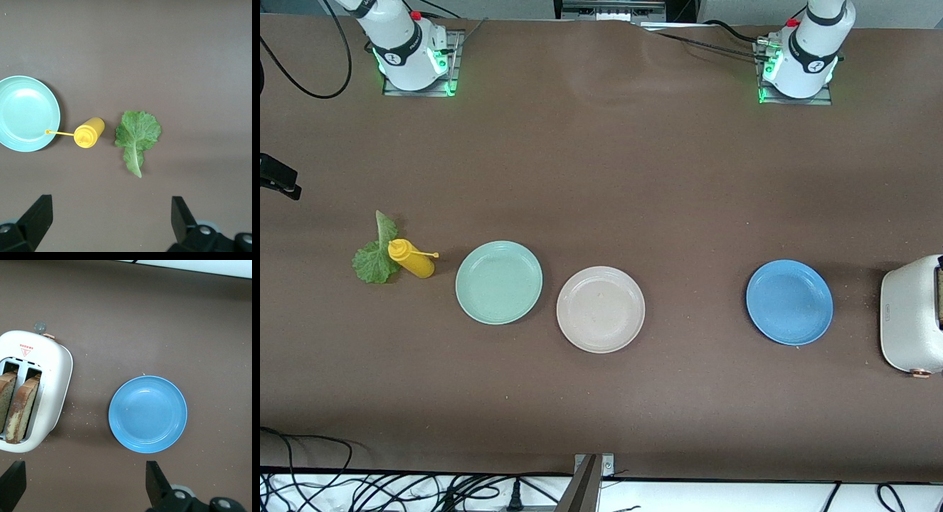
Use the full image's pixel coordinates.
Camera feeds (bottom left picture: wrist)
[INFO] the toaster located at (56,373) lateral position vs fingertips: 67 mm left
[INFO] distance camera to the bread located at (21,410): 300 mm
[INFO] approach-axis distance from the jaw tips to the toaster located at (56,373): 205 mm
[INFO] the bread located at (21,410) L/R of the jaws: Left
